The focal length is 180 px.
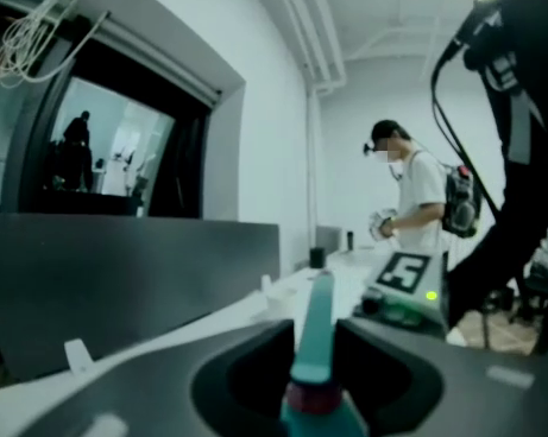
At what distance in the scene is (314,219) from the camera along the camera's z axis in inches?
67.03

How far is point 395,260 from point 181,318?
0.439 meters

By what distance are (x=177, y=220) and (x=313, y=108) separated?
201.1 centimetres

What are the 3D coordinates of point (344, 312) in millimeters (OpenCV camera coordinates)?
(176, 250, 405)

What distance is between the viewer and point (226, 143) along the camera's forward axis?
0.867 meters

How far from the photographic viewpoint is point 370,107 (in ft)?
5.726

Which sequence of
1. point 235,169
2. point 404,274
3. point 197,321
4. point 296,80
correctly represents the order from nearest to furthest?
1. point 404,274
2. point 197,321
3. point 235,169
4. point 296,80

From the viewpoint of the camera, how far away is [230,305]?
494 mm

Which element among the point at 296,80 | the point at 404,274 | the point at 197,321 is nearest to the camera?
the point at 404,274

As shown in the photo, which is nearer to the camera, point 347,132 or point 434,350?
point 434,350

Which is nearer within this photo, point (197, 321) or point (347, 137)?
point (197, 321)

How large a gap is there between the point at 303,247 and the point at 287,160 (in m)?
0.759

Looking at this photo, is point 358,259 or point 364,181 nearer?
point 358,259

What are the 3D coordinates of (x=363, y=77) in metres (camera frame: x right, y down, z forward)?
(1.038, -1.850, 1.791)

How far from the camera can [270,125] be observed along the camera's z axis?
1.094 meters

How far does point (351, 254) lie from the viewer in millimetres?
1345

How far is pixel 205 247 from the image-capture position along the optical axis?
17.14 inches

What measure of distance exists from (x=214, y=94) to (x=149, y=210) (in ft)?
2.635

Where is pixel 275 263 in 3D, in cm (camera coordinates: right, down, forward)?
(0.2, 17.6, 69.9)

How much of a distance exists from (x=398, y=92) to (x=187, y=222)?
2531 mm

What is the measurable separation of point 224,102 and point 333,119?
5.121 ft

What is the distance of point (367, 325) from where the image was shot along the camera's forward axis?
0.235ft

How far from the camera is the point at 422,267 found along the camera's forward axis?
0.139 meters
